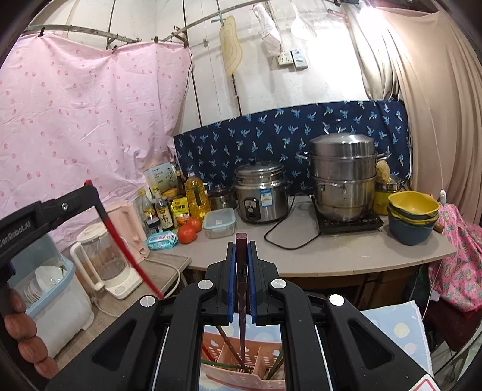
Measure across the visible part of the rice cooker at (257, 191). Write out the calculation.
Real size ≈ 22.4 cm
Edge pixels: (236, 193), (286, 189)
Size in the image = √((286 - 236)² + (193 - 189)²) = 50 px
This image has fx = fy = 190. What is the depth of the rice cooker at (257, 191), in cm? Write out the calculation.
Distance from the camera = focal length × real size / size in the image = 190 × 22.4 / 50 = 85.1 cm
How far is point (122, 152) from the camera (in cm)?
78.3
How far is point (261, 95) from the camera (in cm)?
98.7
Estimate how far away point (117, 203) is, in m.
0.61
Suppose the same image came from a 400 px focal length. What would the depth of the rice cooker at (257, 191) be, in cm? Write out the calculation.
Distance from the camera = focal length × real size / size in the image = 400 × 22.4 / 50 = 179.2 cm
